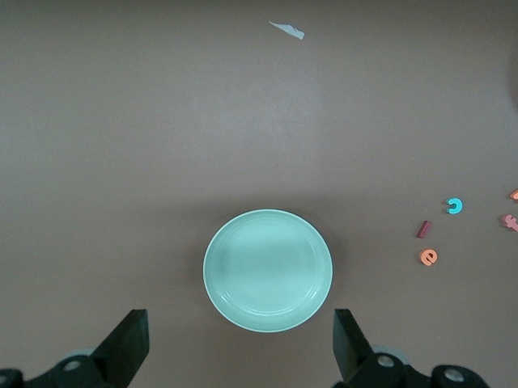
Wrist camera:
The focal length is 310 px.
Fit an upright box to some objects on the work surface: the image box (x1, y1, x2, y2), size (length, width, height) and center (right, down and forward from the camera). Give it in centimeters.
turquoise plate: [203, 209, 333, 332]; [19.0, 18.9, 2.2]; [1.4, 12.0, 49.0] cm

